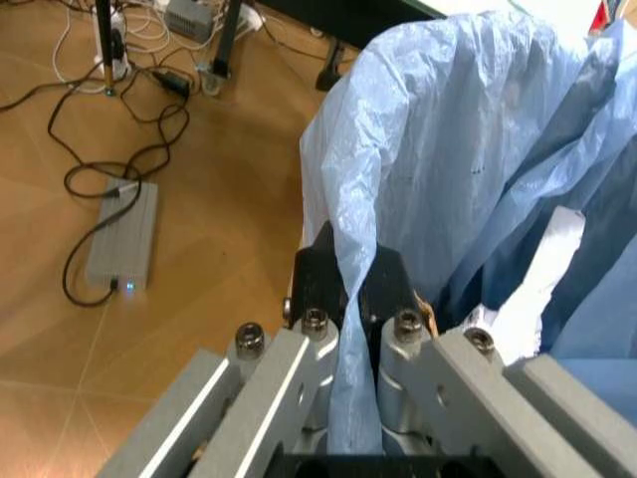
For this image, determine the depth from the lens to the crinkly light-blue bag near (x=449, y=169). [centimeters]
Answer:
16 centimeters
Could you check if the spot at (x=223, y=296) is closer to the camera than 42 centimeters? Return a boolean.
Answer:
false
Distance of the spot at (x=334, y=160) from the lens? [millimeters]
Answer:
106 millimeters
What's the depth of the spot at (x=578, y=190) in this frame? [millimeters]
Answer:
158 millimeters
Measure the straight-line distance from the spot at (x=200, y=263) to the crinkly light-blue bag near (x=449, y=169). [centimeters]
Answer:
89 centimeters
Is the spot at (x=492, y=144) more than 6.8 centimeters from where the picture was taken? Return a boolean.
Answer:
true
